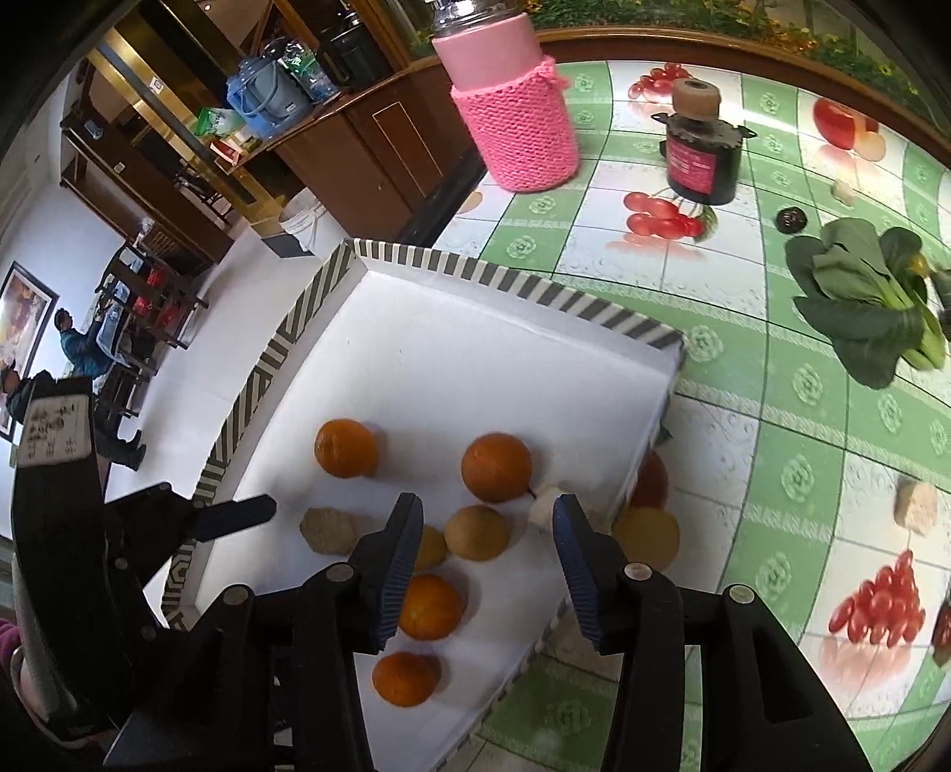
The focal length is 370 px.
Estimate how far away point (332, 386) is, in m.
0.223
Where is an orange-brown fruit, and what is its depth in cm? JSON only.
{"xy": [497, 462], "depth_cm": 14.9}
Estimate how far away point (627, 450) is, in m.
0.160
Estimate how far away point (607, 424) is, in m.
0.168
